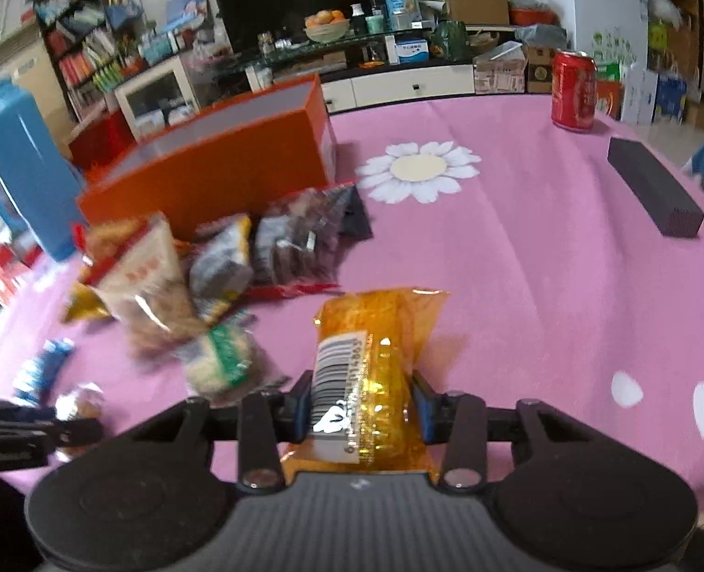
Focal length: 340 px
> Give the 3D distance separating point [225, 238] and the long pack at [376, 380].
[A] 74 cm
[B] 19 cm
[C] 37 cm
[B] 19 cm
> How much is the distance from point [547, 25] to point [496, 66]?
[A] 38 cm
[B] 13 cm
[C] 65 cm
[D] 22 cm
[A] 38 cm
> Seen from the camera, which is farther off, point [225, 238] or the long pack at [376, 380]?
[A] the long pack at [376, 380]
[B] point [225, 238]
[B] point [225, 238]
